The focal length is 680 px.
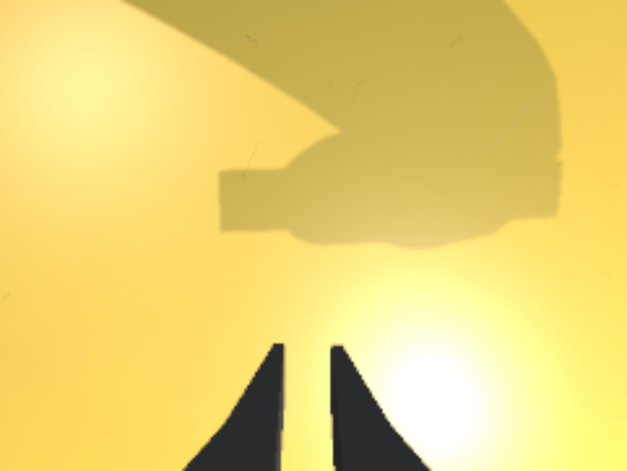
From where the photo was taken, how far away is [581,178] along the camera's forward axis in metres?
0.217

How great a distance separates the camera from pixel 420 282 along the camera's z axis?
222mm

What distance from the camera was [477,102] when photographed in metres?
0.205

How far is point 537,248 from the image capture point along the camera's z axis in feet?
0.733

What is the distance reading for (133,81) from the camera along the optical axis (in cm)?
19.1

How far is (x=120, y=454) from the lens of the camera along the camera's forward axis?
233mm

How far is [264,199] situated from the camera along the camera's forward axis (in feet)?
0.680
